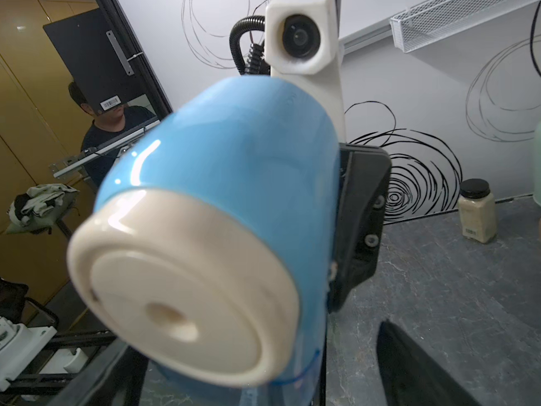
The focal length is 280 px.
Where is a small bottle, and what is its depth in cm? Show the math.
Pixel: (476, 202)
Edges: (474, 179), (480, 242)
Apparent size = sqrt((480 - 474)**2 + (242 - 179)**2) = 63 px
Actual size ~ 11.2 cm
Depth = focal length * actual size / apparent size = 280 * 11.2 / 63 = 49.8 cm
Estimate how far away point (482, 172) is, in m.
0.63
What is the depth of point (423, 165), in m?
0.65
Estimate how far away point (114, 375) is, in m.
0.07
